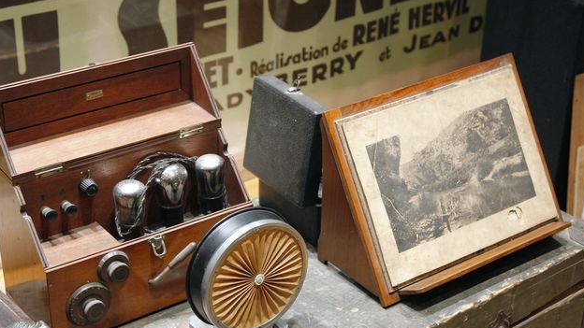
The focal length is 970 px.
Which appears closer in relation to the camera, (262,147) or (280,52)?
(262,147)

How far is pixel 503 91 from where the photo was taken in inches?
89.2

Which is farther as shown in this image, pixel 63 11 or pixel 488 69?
pixel 63 11

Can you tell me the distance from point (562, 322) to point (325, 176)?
748mm

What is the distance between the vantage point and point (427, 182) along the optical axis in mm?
2127

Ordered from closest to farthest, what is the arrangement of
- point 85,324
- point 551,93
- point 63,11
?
point 85,324 → point 63,11 → point 551,93

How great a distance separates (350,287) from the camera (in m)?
2.17

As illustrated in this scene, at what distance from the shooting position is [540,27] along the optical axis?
10.5 ft

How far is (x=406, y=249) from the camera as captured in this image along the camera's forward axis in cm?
208

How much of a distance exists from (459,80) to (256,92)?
0.46 m

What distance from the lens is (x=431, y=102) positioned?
2154 mm

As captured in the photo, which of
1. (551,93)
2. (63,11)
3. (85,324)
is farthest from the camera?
(551,93)

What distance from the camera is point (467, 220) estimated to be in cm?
217

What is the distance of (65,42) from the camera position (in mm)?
2746

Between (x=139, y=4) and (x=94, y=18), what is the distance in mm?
153

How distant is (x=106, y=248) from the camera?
6.41 feet

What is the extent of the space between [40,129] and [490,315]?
41.8 inches

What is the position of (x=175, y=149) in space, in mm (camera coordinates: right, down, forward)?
(-255, -33, 2137)

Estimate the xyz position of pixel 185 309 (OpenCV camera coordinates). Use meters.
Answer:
(-0.23, 0.31, 2.09)

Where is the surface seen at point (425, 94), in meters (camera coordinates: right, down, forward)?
(0.29, -0.15, 2.15)

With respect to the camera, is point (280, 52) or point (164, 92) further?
point (280, 52)

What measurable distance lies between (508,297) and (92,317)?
0.92 m

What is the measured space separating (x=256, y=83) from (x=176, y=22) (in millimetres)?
783
